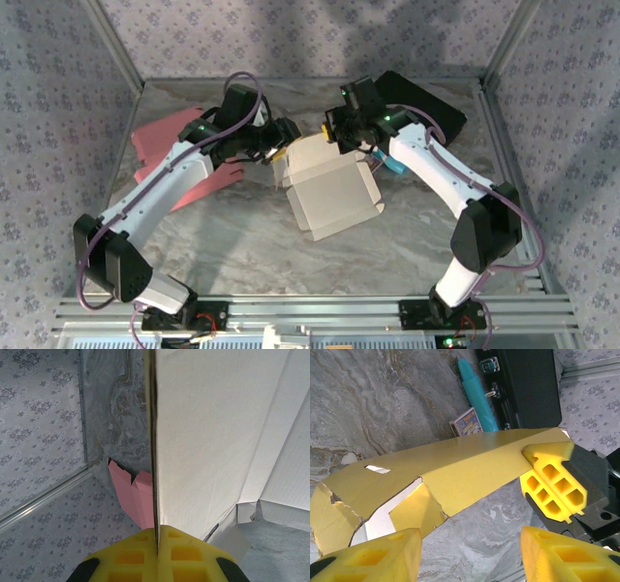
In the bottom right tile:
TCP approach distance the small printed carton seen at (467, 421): 30.0 centimetres
